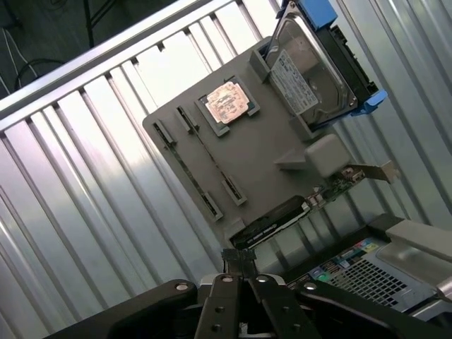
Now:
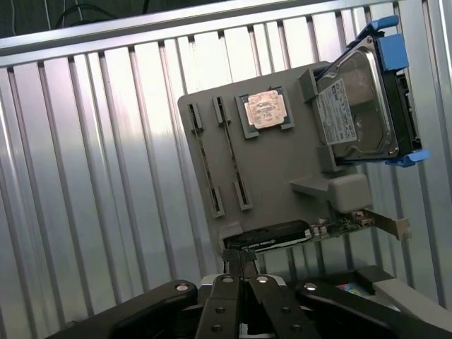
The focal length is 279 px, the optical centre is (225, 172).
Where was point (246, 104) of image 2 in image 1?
[207, 104]
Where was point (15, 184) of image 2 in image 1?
[19, 256]
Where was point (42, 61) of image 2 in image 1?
[3, 131]
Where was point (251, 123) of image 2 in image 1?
[218, 120]
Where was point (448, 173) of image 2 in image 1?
[423, 101]
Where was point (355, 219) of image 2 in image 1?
[346, 177]
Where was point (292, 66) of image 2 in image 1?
[239, 52]
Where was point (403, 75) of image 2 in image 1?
[336, 26]
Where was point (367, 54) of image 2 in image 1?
[295, 19]
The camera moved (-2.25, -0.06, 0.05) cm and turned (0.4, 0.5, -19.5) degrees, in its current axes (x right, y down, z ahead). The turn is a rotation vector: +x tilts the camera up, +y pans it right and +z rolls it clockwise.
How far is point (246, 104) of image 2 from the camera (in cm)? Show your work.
In image 1: (207, 104)
Lens distortion: small
With the camera's turn undone = (207, 104) rotated by (-0.4, -0.5, 19.5) degrees = (228, 103)
Parallax in x = 228 - 246 = -18 px
Pixels from centre = 228 - 225 = 3 px
Depth = (focal length · move right - pixels from centre · move ahead) / parallax = (279 · (-2.25) - 3 · 0.05) / (-18) = (-627.75 - 0.15) / (-18) = -627.9 / (-18) = 34.9 cm
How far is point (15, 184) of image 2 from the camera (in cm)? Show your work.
In image 1: (19, 256)
Lens distortion: small
With the camera's turn undone = (19, 256) rotated by (-0.4, -0.5, 19.5) degrees = (-2, 184)
Parallax in x = -2 - 15 = -17 px
Pixels from centre = -2 - 225 = -227 px
Depth = (focal length · move right - pixels from centre · move ahead) / parallax = (279 · (-2.25) - (-227) · 0.05) / (-17) = (-627.75 - (-11.35)) / (-17) = -616.4 / (-17) = 36.3 cm
